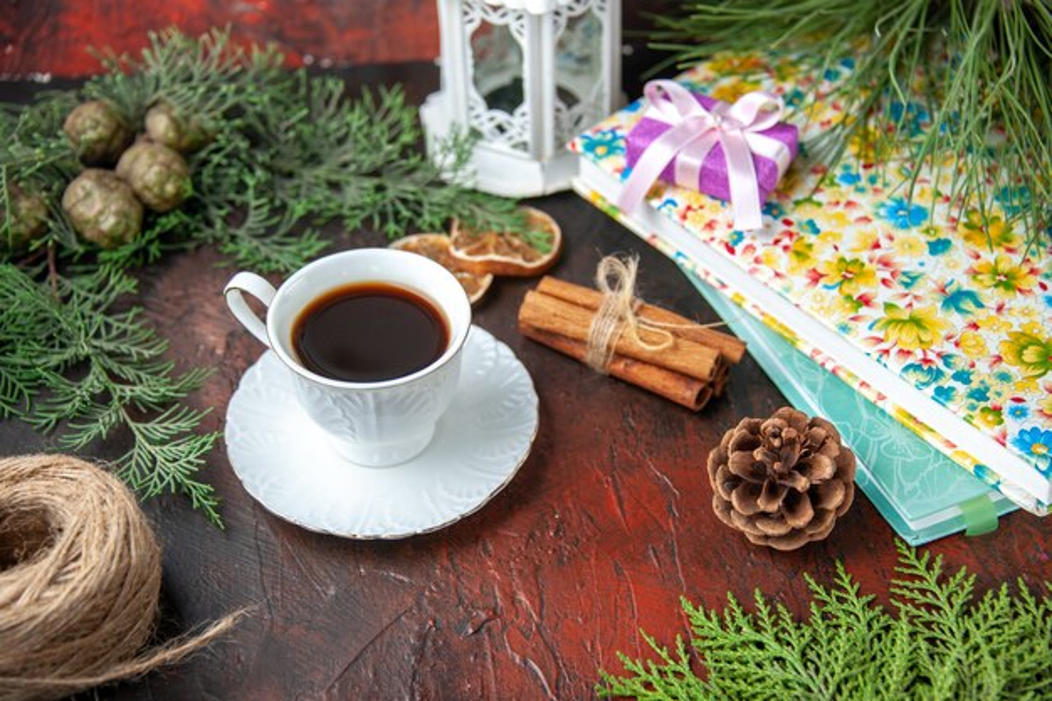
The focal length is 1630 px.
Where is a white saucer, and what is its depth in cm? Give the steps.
Pixel: (400, 488)
Endpoints: (236, 468), (535, 434)
Span in the image = √((535 − 236)² + (468 − 434)²) = 301 px
Real span ≈ 12.4 cm
Depth = focal length × real span ÷ span in the image = 1630 × 12.4 ÷ 301 = 67.1 cm
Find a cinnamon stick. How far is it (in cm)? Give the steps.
Pixel: (649, 315)
Endpoints: (541, 281), (745, 348)
Span in the image = √((745 − 541)² + (348 − 281)²) = 215 px
Real span ≈ 9.5 cm
Depth = focal length × real span ÷ span in the image = 1630 × 9.5 ÷ 215 = 72.0 cm
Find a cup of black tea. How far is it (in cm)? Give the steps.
Pixel: (365, 347)
Endpoints: (239, 273), (441, 414)
Span in the image = √((441 − 239)² + (414 − 273)²) = 246 px
Real span ≈ 10.0 cm
Depth = focal length × real span ÷ span in the image = 1630 × 10.0 ÷ 246 = 66.3 cm
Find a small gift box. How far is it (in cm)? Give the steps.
Pixel: (710, 148)
Endpoints: (627, 138), (794, 157)
Span in the image = √((794 − 627)² + (157 − 138)²) = 168 px
Real span ≈ 7.7 cm
Depth = focal length × real span ÷ span in the image = 1630 × 7.7 ÷ 168 = 74.7 cm
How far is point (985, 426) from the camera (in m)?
0.66
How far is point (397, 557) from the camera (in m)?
0.66
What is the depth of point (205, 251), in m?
0.78
